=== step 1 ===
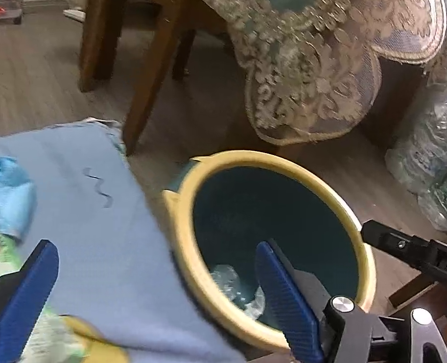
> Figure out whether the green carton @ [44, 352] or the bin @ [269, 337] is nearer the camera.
the green carton
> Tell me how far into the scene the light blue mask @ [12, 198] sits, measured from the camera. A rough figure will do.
about 22 centimeters
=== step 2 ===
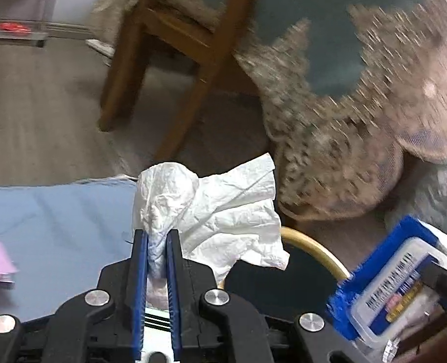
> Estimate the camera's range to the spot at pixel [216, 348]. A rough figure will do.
about 7 centimeters
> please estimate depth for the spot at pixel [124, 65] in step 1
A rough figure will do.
about 102 centimeters
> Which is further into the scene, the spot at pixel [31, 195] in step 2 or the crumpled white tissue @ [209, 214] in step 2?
the spot at pixel [31, 195] in step 2
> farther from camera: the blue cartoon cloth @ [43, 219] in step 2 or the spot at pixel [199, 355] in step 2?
the blue cartoon cloth @ [43, 219] in step 2
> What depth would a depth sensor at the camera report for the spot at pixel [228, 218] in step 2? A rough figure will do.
about 15 centimeters
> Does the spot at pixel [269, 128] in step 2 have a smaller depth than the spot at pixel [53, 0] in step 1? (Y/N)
Y
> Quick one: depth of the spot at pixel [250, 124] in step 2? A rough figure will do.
about 140 centimeters
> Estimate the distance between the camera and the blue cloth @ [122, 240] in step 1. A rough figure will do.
about 27 centimeters
